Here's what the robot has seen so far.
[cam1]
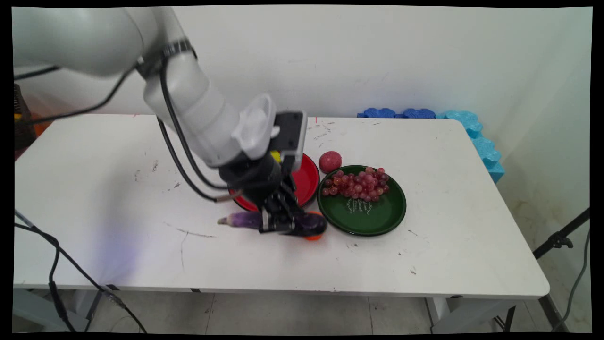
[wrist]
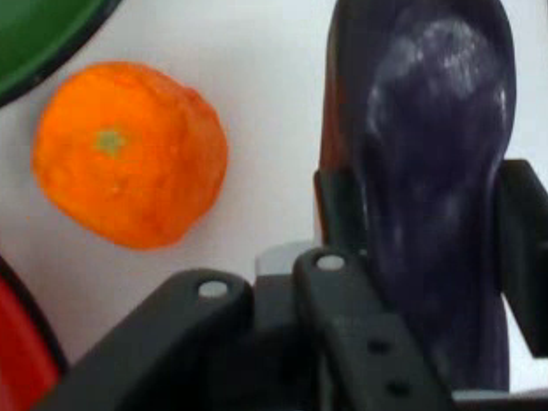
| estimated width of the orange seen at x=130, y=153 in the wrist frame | 6.4 centimeters |
